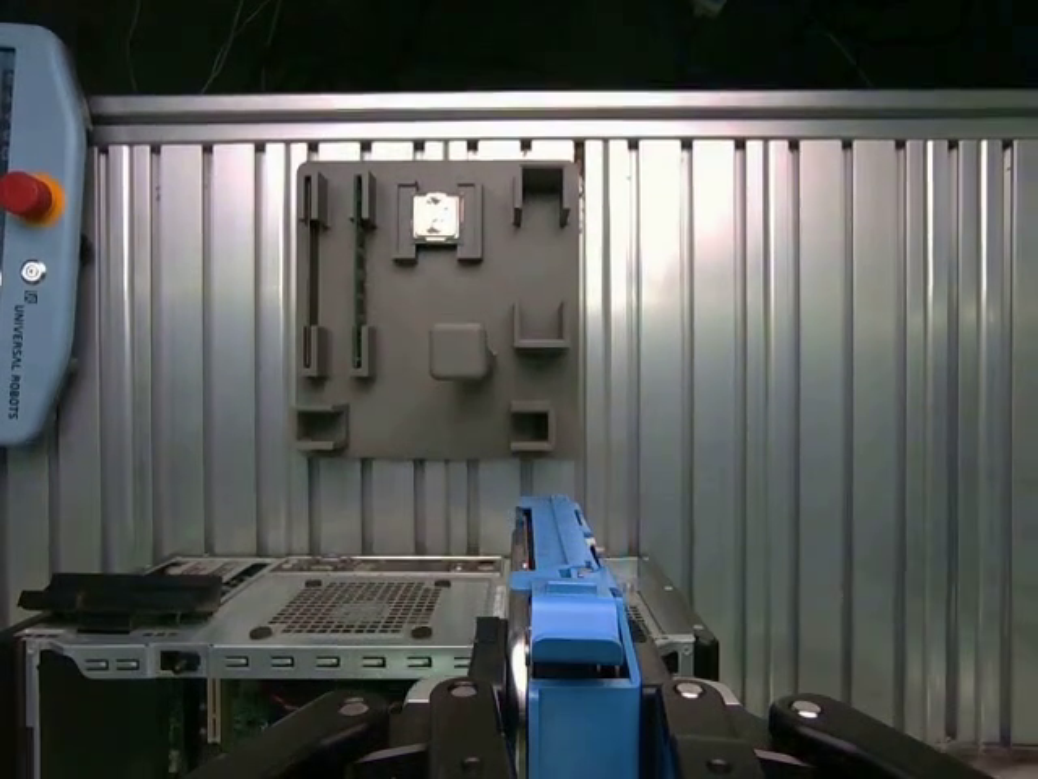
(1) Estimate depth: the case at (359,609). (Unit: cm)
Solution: That's 35.7 centimetres.
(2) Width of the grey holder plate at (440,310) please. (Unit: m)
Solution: I'd put it at 0.206 metres.
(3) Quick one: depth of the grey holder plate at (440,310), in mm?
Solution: 469 millimetres, roughly.
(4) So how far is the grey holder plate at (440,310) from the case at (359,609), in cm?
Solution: 21.6 centimetres
